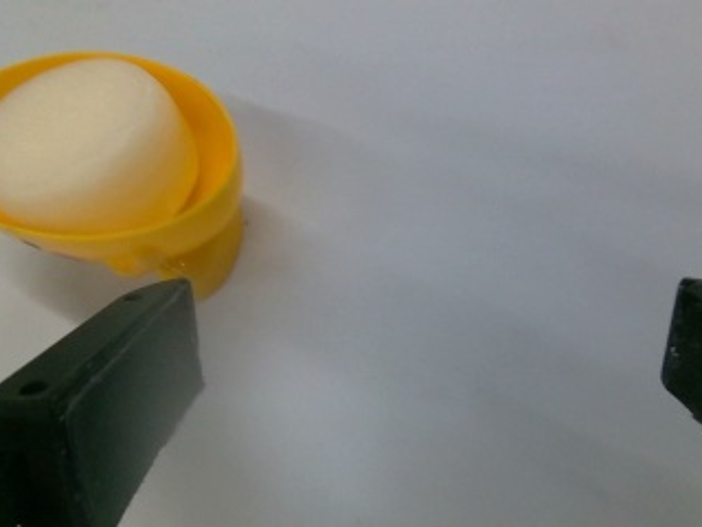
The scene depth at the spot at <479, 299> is 17.1 centimetres.
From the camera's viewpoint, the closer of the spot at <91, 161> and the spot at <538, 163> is the spot at <91, 161>.
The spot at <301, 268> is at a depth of 19.2 centimetres.
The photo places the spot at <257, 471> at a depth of 15.9 centimetres.
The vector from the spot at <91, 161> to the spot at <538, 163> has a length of 16.3 centimetres.
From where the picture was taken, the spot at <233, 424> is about 16.8 centimetres away.
